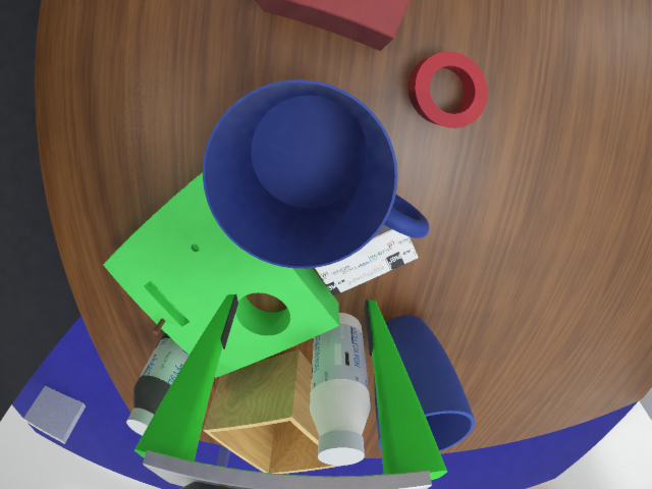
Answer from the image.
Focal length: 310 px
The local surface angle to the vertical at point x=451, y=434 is 0 deg.
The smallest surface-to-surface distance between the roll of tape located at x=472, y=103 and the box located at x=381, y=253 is 7.2 cm.
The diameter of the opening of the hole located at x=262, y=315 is 4.4 cm.
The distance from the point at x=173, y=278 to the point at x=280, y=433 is 24.2 cm.
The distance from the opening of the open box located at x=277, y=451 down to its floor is 7.4 cm.
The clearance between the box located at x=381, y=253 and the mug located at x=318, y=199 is 1.2 cm.
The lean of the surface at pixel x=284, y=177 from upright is 90 deg.
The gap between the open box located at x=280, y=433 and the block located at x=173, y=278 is 2.0 cm.
